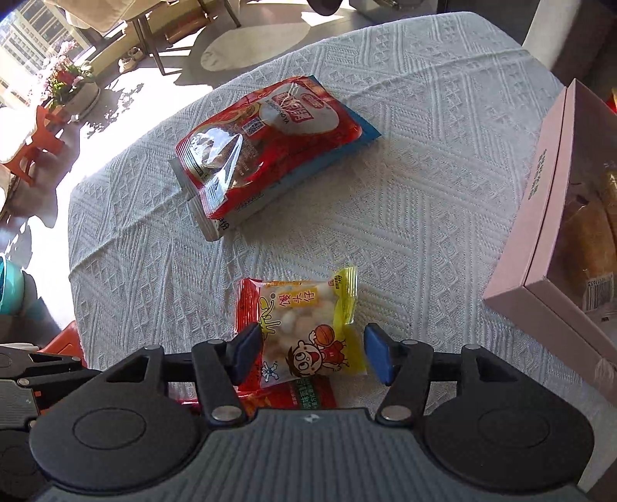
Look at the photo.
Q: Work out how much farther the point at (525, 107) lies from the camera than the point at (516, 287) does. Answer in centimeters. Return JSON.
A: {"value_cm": 7.3}
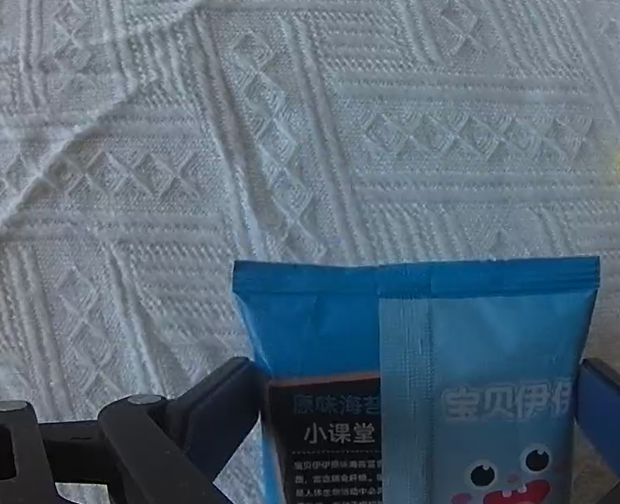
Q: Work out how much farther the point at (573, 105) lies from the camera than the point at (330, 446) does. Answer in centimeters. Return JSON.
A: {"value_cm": 7.1}
